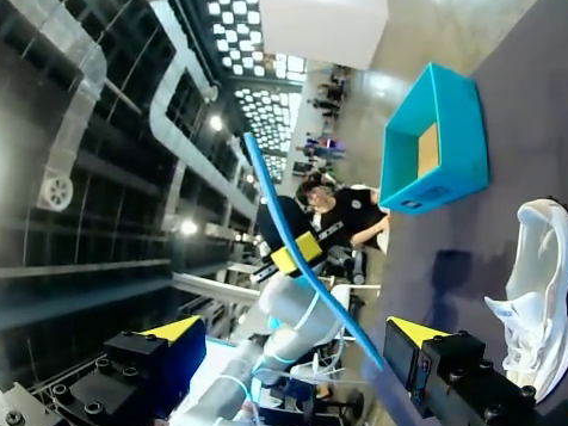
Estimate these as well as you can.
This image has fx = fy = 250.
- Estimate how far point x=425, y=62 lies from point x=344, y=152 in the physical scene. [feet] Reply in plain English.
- Just about 14.9ft.
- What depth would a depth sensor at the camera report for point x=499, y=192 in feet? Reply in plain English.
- 1.2ft from the camera.
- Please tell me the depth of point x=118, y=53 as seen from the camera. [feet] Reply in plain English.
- Maybe 11.0ft.
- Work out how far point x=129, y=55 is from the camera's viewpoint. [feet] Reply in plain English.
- It's roughly 11.9ft from the lens.
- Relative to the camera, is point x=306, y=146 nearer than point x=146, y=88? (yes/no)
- no
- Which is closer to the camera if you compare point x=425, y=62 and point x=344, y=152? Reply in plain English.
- The closer one is point x=425, y=62.
